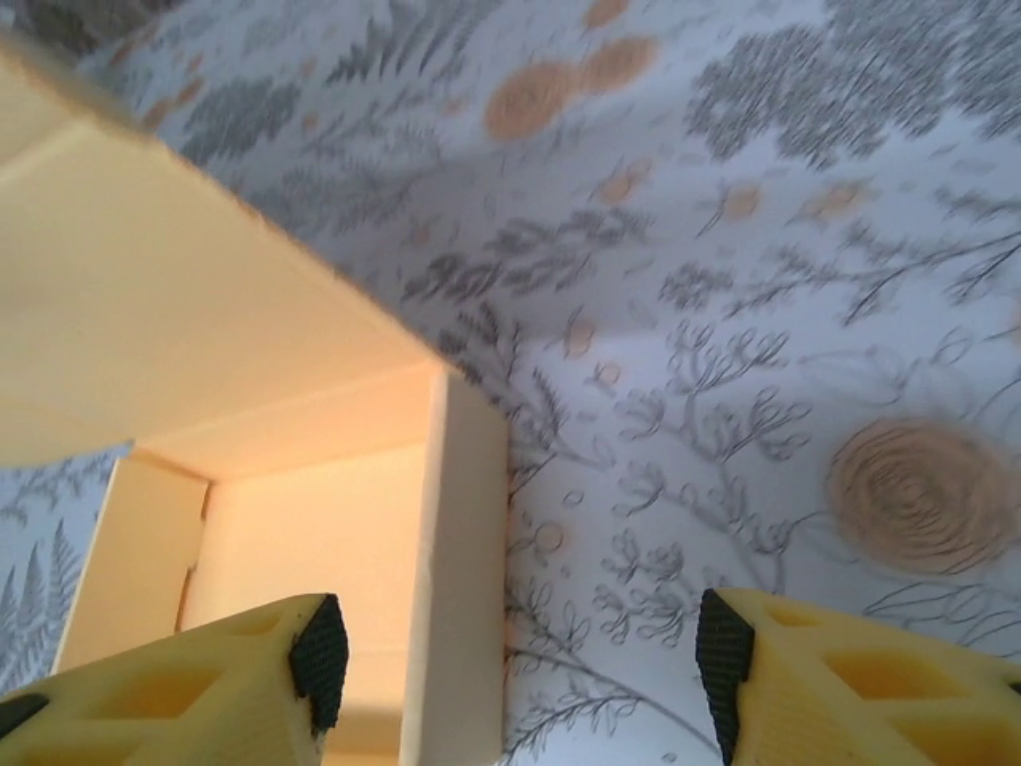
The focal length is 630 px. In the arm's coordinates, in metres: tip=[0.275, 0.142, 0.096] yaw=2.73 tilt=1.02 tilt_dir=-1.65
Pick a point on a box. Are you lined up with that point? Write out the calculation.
Box: at (313, 455)
Where the gripper would land if it went straight down: (675, 660)
Offset right in the picture ≈ -0.122 m
Offset up in the picture ≈ 0.075 m
Picture right, in the arm's axes = (cos(yaw), sin(yaw)) = (cos(2.73), sin(2.73)) = (-0.916, 0.400)
Picture up, in the arm's axes = (-sin(yaw), cos(yaw)) = (-0.400, -0.916)
Move = offset right * picture right + offset up * picture up = -0.122 * (-0.916, 0.400) + 0.075 * (-0.400, -0.916) = (0.082, -0.117) m
New position = tip + move = (0.275, 0.142) + (0.082, -0.117) = (0.357, 0.025) m
Length of the move = sqrt(0.082^2 + (-0.117)^2) = 0.143 m
Lined up (within 0.02 m)? 0.143 >= 0.02, so no
